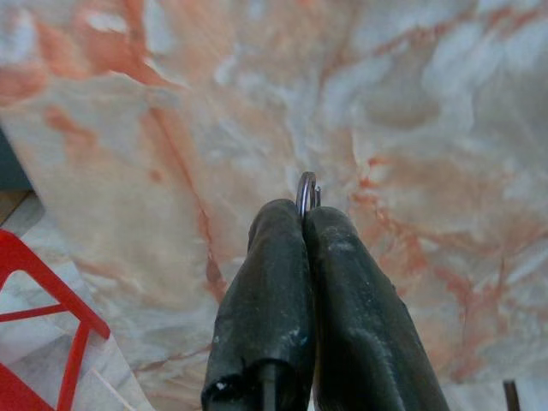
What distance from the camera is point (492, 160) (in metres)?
0.32

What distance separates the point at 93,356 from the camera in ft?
3.03

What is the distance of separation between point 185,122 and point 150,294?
221 mm

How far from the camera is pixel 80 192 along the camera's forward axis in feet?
0.99

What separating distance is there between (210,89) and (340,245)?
21.7cm

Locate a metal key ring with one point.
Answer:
(307, 193)

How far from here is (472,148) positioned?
1.016 feet

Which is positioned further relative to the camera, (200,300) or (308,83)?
(200,300)

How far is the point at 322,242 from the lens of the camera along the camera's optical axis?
0.241 feet

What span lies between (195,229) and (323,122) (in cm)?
16.0

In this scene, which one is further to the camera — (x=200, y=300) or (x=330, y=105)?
(x=200, y=300)

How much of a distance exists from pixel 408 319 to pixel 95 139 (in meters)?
0.28

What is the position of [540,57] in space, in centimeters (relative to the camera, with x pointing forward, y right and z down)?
(26.5, 20.6, -10.6)

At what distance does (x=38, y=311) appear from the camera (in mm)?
999

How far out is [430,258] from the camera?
15.64 inches

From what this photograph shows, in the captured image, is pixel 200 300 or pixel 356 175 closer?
pixel 356 175

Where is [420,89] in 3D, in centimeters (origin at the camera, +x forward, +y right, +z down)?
(27.1, 11.7, -8.5)

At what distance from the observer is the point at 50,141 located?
27.3 centimetres
